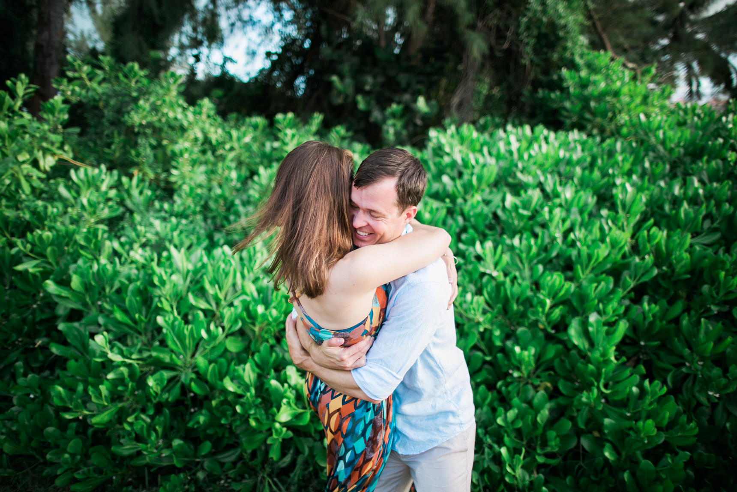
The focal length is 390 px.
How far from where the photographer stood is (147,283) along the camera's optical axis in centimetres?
224

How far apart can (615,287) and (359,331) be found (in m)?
1.95

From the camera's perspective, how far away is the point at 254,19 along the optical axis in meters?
5.16

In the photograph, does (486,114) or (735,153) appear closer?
(735,153)

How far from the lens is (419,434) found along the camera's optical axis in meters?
1.38

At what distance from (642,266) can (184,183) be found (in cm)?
348

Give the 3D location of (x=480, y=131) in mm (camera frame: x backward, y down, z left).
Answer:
(-4996, -1478, -1447)

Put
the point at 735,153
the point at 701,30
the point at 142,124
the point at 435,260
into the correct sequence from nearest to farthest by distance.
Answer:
the point at 435,260
the point at 735,153
the point at 142,124
the point at 701,30

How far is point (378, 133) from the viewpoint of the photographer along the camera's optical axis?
18.4 ft

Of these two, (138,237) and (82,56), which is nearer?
(138,237)

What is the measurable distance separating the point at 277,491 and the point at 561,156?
315 cm

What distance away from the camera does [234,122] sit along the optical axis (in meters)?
4.67

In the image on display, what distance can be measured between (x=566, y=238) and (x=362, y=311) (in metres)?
2.03

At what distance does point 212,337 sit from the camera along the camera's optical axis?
6.66 feet

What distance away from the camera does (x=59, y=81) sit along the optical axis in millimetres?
3471

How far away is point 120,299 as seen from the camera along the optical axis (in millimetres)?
2150

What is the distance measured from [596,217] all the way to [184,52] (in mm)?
5145

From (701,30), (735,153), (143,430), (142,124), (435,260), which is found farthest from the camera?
(701,30)

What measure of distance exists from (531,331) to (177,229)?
8.30ft

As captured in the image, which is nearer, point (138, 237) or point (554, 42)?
point (138, 237)

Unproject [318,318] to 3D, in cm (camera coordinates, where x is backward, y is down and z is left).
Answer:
(-128, 24, 17)

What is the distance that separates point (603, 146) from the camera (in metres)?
3.57

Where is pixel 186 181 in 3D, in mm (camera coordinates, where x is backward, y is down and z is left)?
(-3420, -570, 1602)
